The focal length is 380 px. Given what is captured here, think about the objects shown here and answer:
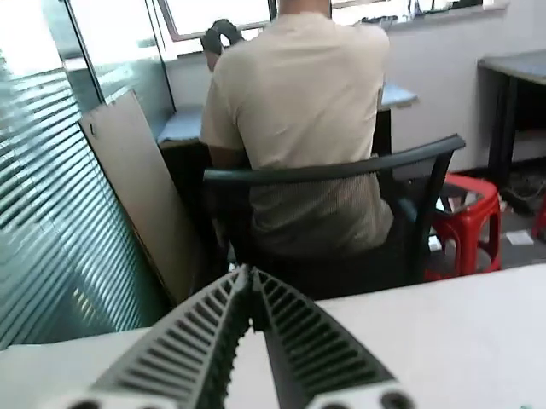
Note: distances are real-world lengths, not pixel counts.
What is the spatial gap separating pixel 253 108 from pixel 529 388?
650 millimetres

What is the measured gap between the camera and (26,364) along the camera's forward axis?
0.66m

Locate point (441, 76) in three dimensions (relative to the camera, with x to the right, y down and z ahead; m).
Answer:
(0.900, -0.717, 2.071)

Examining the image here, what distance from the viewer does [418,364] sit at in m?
0.50

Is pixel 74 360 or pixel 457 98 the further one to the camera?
pixel 457 98

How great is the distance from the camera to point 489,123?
219.1 centimetres

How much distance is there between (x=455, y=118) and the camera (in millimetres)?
2167

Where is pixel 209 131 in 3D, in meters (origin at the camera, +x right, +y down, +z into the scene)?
(-0.148, -0.183, 0.899)

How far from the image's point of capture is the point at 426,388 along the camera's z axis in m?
0.47

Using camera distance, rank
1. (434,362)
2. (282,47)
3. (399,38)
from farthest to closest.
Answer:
(399,38)
(282,47)
(434,362)

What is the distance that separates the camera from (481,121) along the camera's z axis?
2182mm

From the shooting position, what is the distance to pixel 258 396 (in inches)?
19.92

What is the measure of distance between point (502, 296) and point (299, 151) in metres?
0.46

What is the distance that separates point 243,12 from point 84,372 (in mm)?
1841

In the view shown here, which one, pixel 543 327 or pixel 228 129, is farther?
pixel 228 129

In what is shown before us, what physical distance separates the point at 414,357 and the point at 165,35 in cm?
196.9

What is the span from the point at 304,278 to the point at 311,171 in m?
0.30

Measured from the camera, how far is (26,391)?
610mm

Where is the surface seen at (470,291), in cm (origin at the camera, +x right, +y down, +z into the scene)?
(29.7, 12.3, 58.3)

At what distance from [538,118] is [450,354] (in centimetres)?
204.6

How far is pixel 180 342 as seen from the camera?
0.10 metres

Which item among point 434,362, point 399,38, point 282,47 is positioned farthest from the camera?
point 399,38

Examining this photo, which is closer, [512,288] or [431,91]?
[512,288]
